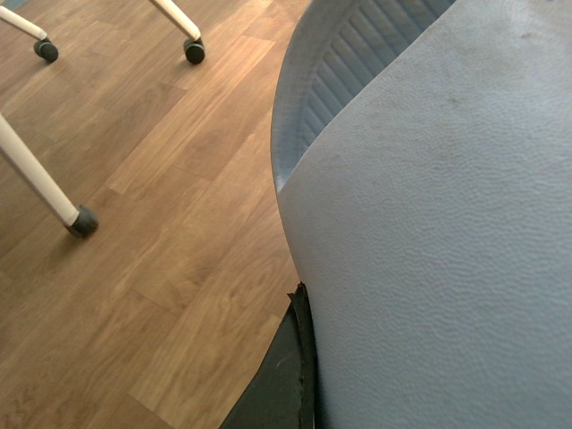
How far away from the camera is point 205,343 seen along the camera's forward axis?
562 millimetres

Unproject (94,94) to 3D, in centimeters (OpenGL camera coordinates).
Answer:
(-52.4, 34.4, -96.8)

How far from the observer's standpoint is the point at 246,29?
1030 mm

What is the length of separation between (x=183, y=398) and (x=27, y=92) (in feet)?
3.307

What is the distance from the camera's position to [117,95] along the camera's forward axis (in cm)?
94.8

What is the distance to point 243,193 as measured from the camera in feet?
2.307

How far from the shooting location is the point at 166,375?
0.545 metres

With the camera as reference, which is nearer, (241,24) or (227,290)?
(227,290)

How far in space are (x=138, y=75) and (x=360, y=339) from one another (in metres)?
1.092

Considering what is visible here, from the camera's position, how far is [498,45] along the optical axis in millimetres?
63

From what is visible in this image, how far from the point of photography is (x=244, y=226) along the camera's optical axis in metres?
0.663

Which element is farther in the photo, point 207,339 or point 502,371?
point 207,339

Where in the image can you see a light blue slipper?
(429, 222)

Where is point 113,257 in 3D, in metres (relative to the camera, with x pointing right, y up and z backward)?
(-0.329, -0.073, -0.676)

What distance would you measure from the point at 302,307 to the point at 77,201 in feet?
2.715

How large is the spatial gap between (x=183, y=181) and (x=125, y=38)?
67.6 centimetres

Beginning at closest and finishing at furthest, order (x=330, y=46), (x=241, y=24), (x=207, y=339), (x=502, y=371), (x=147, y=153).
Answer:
1. (x=502, y=371)
2. (x=330, y=46)
3. (x=207, y=339)
4. (x=147, y=153)
5. (x=241, y=24)

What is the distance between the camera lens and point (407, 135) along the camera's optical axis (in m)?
0.065
